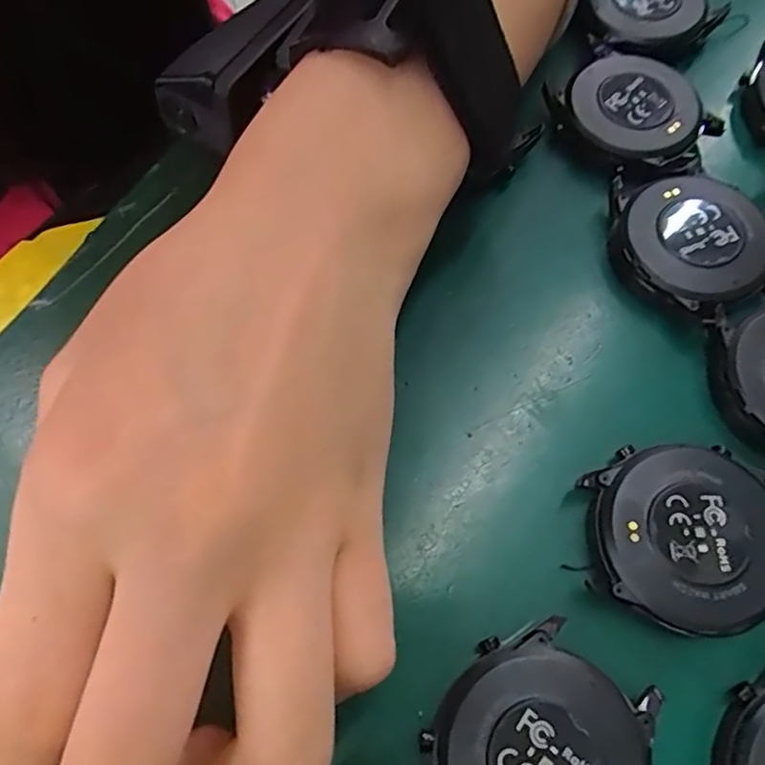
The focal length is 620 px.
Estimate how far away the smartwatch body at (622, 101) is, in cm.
20.2
